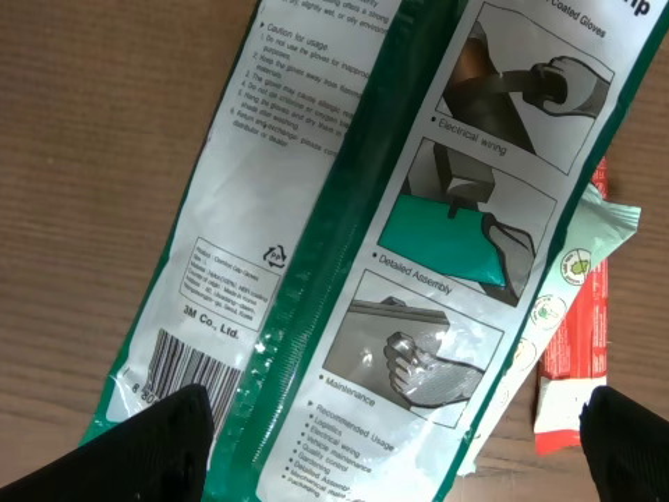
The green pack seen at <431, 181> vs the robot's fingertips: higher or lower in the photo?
Higher

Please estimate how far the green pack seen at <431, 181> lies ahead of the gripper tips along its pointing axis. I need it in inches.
2.8 in

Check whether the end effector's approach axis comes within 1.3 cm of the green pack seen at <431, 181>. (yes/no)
No

